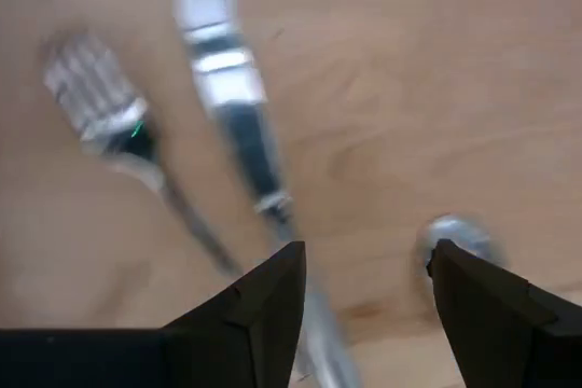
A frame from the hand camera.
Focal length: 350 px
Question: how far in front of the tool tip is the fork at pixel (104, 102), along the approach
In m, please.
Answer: 0.032m

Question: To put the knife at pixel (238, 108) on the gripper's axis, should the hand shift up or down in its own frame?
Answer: up

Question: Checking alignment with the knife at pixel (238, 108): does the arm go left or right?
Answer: left

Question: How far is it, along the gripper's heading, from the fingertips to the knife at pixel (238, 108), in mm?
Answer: 43mm

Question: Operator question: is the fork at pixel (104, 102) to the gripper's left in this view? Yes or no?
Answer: yes

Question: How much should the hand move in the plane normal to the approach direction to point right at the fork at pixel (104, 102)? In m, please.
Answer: left by 0.092m and up by 0.045m

